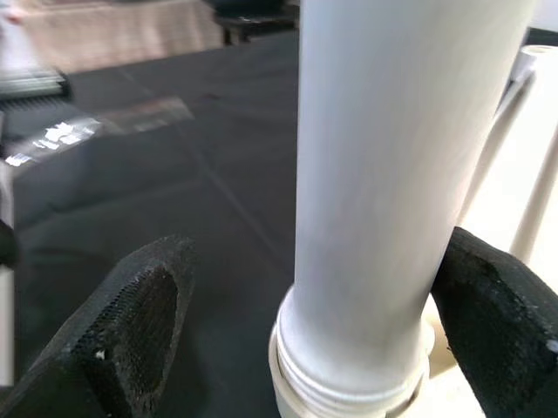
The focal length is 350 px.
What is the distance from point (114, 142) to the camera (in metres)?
0.36

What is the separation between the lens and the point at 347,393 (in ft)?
0.30

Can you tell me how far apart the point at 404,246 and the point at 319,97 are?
0.108ft

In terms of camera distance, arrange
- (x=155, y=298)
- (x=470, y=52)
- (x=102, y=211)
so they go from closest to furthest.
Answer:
1. (x=470, y=52)
2. (x=155, y=298)
3. (x=102, y=211)

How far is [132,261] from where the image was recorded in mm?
78

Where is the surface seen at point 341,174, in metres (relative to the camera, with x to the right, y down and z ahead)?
(0.011, -0.006, 0.064)

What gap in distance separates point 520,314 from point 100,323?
7.4cm

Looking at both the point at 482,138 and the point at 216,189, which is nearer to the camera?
the point at 482,138

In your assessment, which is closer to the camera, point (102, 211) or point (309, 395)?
point (309, 395)

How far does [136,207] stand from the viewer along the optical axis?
0.951 feet

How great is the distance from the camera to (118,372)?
0.06 metres

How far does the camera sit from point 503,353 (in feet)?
0.22

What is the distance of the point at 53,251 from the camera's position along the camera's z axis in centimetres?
24.7

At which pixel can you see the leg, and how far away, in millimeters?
[392,192], 63 millimeters

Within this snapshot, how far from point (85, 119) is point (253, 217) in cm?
24.1

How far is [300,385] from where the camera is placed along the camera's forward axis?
9.5cm

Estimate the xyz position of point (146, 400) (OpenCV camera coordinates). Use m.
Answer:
(-0.027, 0.039, 0.071)
